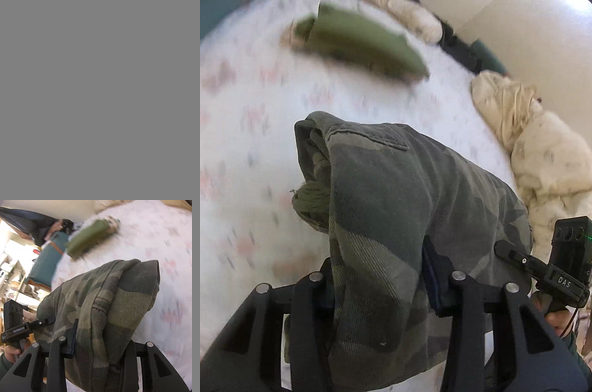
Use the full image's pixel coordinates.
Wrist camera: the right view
From the lens, the spot at (321, 256) is about 190mm away.
By my estimate, the folded camouflage pants seen at (391, 211) are 95mm from the camera.
The spot at (290, 128) lies at roughly 212mm from the camera.
In this image, the depth of the spot at (464, 295) is roughly 68mm.
The spot at (361, 191) appears at a camera distance of 89mm.
Measured in 3D, the distance from the spot at (492, 119) to the folded camouflage pants seen at (391, 211) is 748mm.
